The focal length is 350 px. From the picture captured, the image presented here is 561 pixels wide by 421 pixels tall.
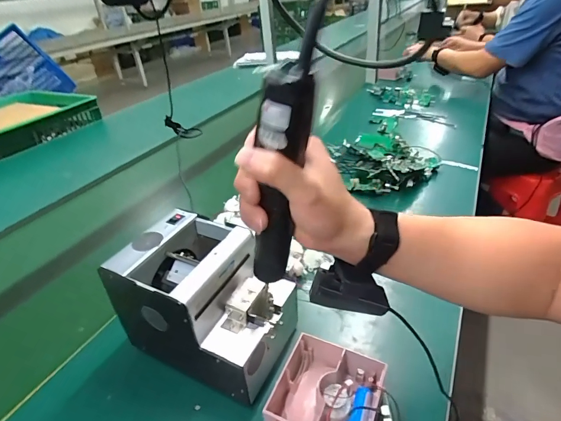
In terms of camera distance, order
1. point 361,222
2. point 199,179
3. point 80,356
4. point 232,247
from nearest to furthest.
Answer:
point 361,222 → point 232,247 → point 80,356 → point 199,179

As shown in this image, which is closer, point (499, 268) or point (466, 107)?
point (499, 268)

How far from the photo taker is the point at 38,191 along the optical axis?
1.19 metres

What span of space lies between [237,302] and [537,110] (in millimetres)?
1222

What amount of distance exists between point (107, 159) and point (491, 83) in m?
1.43

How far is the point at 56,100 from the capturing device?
56.19 inches

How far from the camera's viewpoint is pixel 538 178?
120.0 cm

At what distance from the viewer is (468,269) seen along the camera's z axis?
31.6 centimetres

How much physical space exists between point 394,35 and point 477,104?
4.720 feet

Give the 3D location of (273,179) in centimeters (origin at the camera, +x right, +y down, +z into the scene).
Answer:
(-0.5, -2.2, 25.2)

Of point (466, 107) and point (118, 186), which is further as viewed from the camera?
point (466, 107)

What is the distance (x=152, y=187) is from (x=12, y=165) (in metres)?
0.47

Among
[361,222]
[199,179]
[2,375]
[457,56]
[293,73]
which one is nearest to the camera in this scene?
[293,73]

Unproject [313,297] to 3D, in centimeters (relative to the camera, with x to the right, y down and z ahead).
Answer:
(3.2, 8.3, 33.6)

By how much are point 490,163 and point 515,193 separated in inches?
7.19

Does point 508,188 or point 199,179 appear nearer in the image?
point 199,179

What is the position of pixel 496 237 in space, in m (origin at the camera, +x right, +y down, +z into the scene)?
(0.201, 0.026, 0.328)

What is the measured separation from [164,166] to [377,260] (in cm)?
90.1

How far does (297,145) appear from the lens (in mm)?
271

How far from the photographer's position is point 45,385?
1.396ft

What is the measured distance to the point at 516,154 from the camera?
118.4 centimetres

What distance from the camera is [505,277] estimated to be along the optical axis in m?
0.32

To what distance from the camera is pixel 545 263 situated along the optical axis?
0.32 metres
